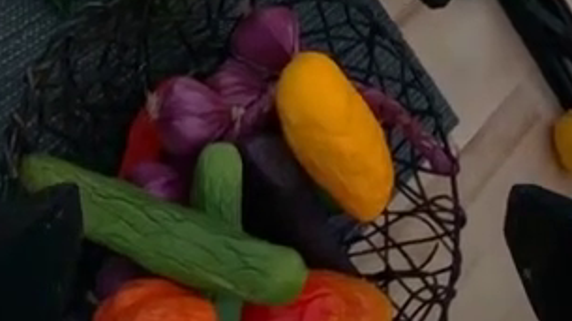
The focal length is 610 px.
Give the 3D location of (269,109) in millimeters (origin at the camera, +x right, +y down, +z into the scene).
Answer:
(-11, -33, 392)

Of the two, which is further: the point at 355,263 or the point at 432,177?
the point at 432,177

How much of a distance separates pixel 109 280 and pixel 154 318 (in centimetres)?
7.2

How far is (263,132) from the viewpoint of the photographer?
381mm

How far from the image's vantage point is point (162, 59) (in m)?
0.435

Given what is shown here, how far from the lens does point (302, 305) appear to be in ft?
1.251

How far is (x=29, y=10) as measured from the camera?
0.408 metres

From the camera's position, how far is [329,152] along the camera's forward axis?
376mm

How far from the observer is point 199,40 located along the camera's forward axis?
1.452ft

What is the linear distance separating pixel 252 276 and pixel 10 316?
0.769ft

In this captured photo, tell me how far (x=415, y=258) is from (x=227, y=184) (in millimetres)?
273

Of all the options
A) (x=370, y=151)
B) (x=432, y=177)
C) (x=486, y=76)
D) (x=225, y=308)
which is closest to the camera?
(x=225, y=308)

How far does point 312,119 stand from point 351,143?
0.030m

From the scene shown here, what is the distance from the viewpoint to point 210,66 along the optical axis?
0.449m

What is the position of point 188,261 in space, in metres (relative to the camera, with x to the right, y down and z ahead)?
(-0.050, 0.051, 0.313)

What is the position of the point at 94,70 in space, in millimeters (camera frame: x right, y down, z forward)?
(-130, -61, 400)

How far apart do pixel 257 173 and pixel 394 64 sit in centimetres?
20.5

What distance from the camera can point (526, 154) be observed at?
0.660 m

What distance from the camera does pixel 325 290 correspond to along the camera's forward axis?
0.393 metres

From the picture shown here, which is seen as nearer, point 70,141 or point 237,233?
point 237,233

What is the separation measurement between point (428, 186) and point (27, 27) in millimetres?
378

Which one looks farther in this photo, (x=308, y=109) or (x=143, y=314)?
(x=308, y=109)

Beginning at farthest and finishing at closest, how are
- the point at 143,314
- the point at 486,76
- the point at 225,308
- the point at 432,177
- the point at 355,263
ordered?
the point at 486,76
the point at 432,177
the point at 355,263
the point at 225,308
the point at 143,314
